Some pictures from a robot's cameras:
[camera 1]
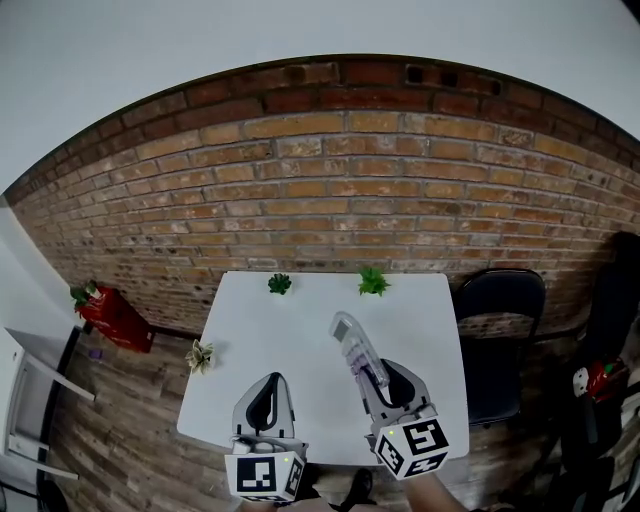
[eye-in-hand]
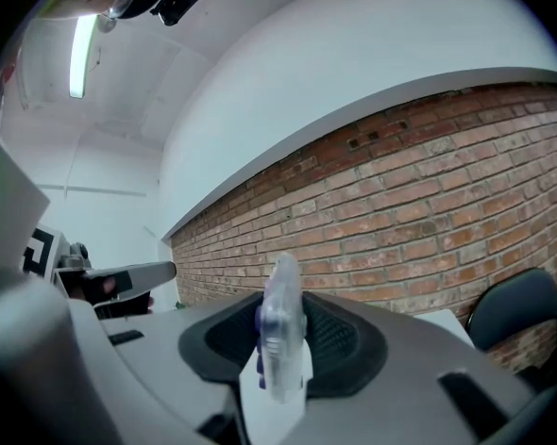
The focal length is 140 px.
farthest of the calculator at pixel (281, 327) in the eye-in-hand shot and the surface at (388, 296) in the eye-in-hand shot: The surface at (388, 296) in the eye-in-hand shot
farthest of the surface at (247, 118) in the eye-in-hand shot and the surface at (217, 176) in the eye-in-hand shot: The surface at (217, 176) in the eye-in-hand shot
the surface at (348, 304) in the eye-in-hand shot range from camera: 0.08 m
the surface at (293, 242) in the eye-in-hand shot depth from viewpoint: 0.58 m
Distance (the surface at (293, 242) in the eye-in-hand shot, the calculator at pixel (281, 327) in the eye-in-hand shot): 0.50 m
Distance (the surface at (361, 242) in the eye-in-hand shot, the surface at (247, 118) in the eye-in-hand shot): 0.70 m
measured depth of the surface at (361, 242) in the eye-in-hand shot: 0.42 m
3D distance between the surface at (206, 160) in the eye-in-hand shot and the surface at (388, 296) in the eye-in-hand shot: 1.09 m
